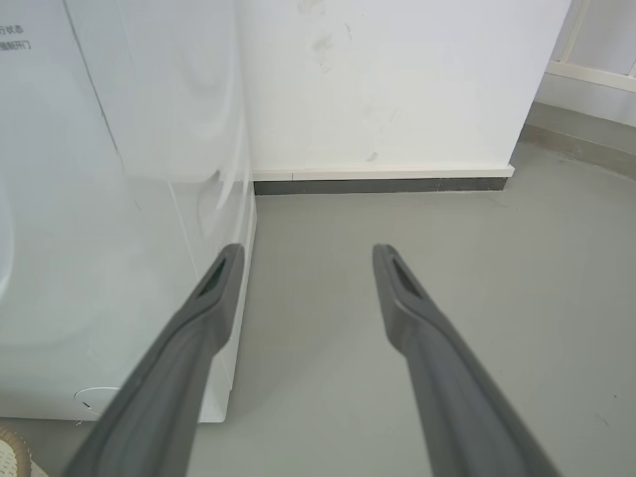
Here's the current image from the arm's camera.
- the spot at column 604, row 405 depth from viewpoint: 48.2 cm
- lens-to-dark skirting at column 377, row 185 distance: 90.5 cm
- farther from viewpoint the spot at column 26, row 210 vs the spot at column 260, row 121: The spot at column 260, row 121
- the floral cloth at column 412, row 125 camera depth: Floral cloth not visible
